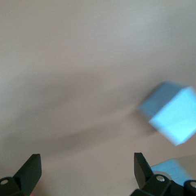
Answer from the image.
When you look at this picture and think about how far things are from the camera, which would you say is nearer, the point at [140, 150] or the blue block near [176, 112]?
The blue block near [176, 112].
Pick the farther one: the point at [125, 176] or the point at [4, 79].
The point at [125, 176].
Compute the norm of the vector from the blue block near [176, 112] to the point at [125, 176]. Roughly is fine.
17 cm.
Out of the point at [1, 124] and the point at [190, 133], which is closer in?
The point at [190, 133].
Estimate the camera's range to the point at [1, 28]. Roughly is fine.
22 cm.
